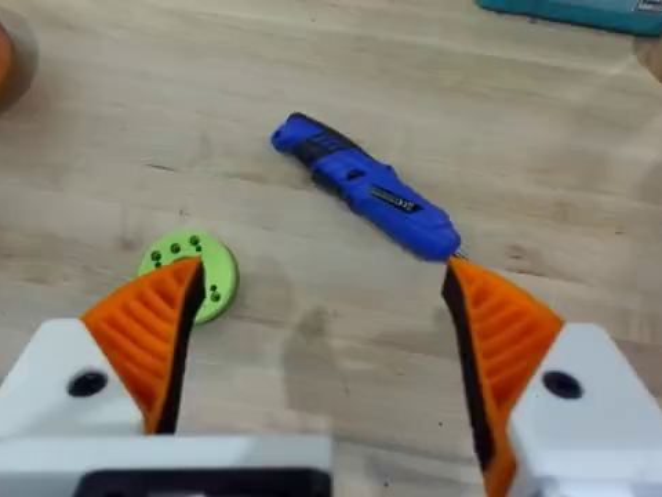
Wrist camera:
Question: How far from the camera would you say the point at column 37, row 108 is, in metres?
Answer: 0.522 metres

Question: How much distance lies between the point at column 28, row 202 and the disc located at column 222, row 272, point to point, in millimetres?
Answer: 220 millimetres

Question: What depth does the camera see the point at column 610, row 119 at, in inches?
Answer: 21.0 inches

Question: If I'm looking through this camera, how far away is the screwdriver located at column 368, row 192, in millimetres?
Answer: 468 millimetres

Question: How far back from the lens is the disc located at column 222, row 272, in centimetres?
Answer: 47.0 centimetres

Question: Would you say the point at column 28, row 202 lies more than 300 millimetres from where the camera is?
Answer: yes

